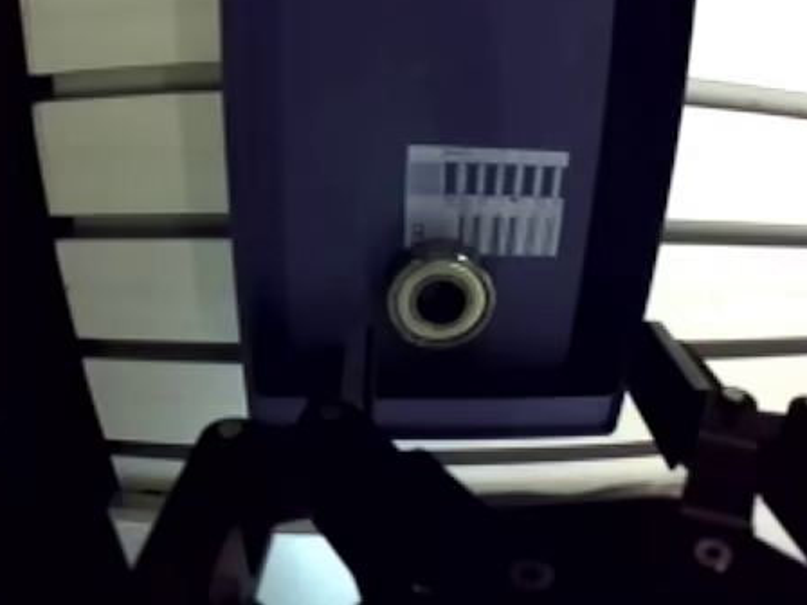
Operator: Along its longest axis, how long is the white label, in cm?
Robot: The longest visible dimension of the white label is 5.0 cm.
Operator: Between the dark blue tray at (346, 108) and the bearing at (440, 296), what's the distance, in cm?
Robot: The distance separating the dark blue tray and the bearing is roughly 6.7 cm.
